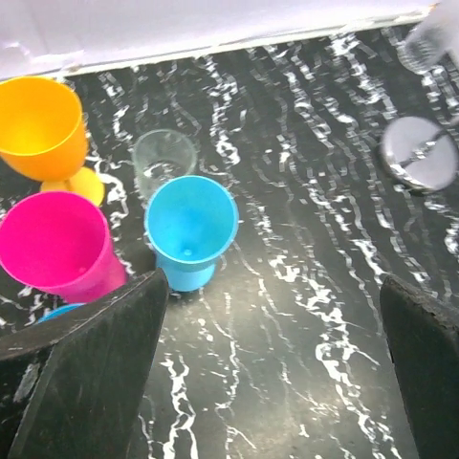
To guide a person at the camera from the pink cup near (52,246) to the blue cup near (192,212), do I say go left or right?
right
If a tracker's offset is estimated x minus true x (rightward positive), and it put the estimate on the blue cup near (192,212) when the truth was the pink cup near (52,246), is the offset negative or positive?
positive
